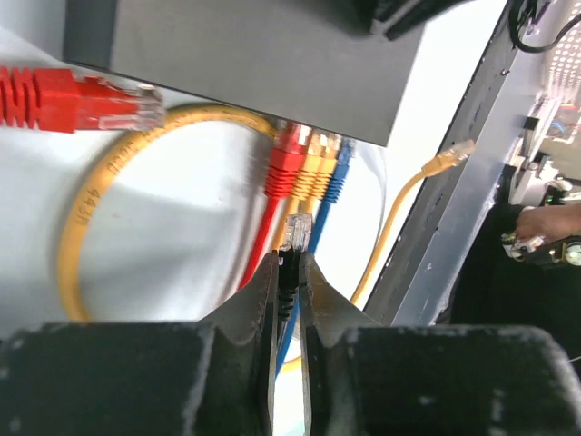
- Between the black plug at x=294, y=230 and the loose red plug at x=86, y=98, which is nearer the lens?
= loose red plug
- Camera-to-pixel x=103, y=259 range? (in cm)
= 12.1
- depth check: pixel x=485, y=267 beyond pixel x=119, y=143? Return a boolean.
= true
- How far does pixel x=289, y=376 lie from the point of view of this shot? (in cm)
= 28.2
- Estimate how far from the lens pixel x=269, y=222 is. (in cm)
= 17.9
- From where this photo was taken, how far away is pixel x=302, y=413? (in cm)
= 34.2
